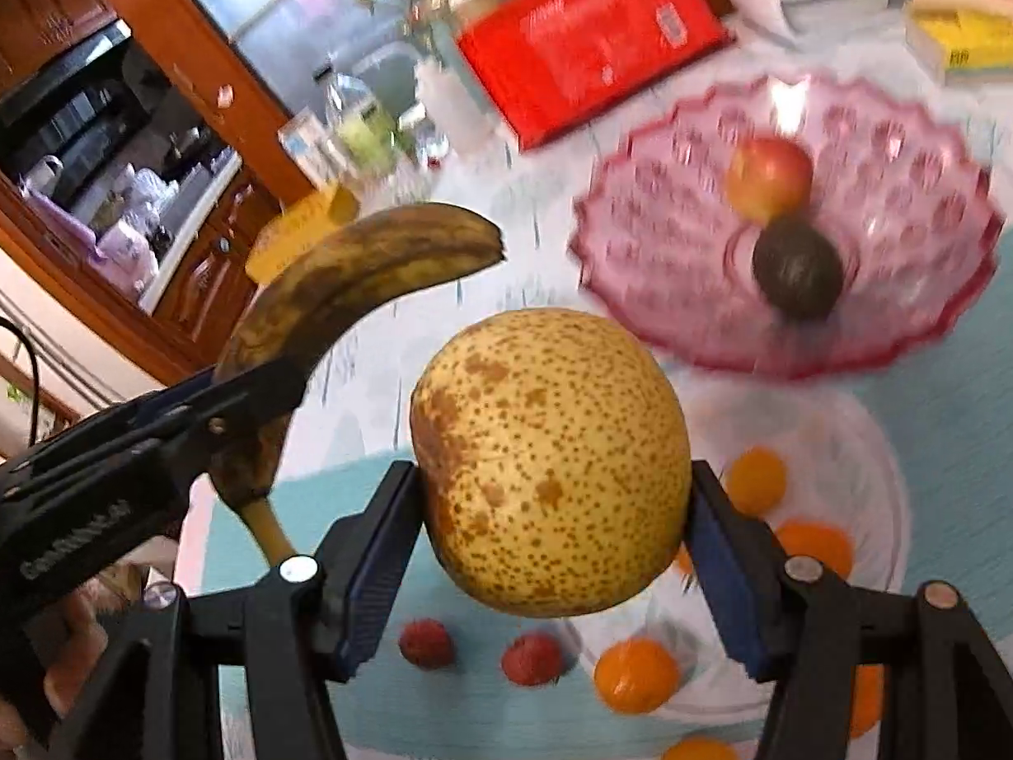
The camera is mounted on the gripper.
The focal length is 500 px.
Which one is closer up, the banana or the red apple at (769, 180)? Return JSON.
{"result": "banana"}
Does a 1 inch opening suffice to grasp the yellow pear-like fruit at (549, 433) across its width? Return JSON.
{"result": false}
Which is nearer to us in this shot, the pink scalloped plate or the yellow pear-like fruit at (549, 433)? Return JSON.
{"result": "yellow pear-like fruit"}
